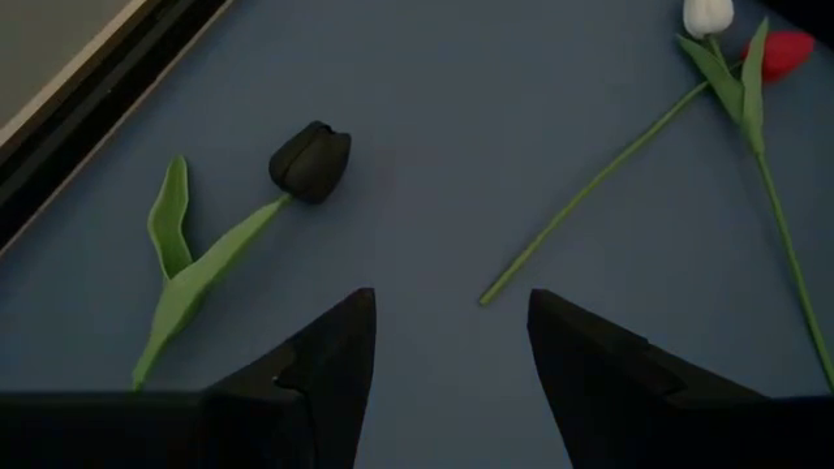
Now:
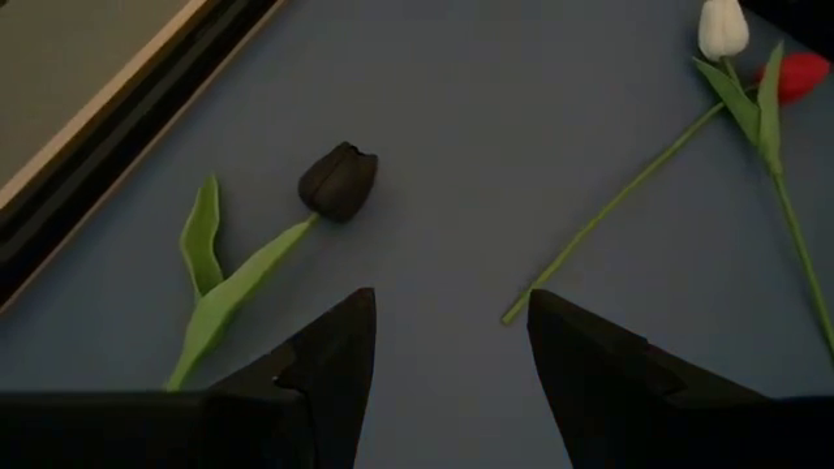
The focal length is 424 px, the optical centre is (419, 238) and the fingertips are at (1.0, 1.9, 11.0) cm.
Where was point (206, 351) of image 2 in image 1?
[175, 333]
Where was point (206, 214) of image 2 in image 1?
[174, 195]
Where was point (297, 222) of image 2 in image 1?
[267, 203]
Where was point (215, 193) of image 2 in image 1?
[184, 174]
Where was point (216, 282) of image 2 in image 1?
[185, 264]
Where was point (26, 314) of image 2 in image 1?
out of view
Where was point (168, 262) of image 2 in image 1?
[136, 244]
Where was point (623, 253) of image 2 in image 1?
[603, 235]
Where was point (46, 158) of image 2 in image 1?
[6, 136]
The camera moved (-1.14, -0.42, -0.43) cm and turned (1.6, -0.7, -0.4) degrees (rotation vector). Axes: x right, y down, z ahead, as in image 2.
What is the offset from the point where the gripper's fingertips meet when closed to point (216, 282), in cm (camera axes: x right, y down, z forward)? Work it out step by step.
Same point in image 1: (185, 264)
Lens distortion: small
With the camera's turn undone = (185, 264) rotated by (-1.6, 0.7, 0.4) degrees = (191, 274)
Parallax in x = 191 - 216 = -25 px
Pixels from centre = 191 - 419 = -228 px
Depth = (focal length * move right - pixels from centre * move ahead) / parallax = (424 * (-1.14) - (-228) * (-0.43)) / (-25) = (-483.36 - 98.04) / (-25) = -581.4 / (-25) = 23.3 cm
Right of the camera = (x - centre x) * depth / focal length = (216 - 419) * 23.3 / 424 = -11.2 cm
Down from the camera = (y - centre y) * depth / focal length = (282 - 238) * 23.3 / 424 = 2.4 cm
From the fingertips = (right, down, depth) - fingertips = (-11.2, 2.4, 23.3) - (1.0, 1.9, 11.0) = (-12.2, 0.5, 12.3) cm
Would closing now pinch that exact spot? no
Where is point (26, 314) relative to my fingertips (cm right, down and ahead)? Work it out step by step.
Same point in image 1: out of view, so can't triangulate
Depth by eye: about 20.9 cm
Right of the camera: about -19.7 cm
Down from the camera: about 3.8 cm
From the fingertips = (right, down, depth) - fingertips = (-19.7, 3.8, 20.9) - (1.0, 1.9, 11.0) = (-20.7, 1.9, 9.9) cm
Would closing now pinch that exact spot? no
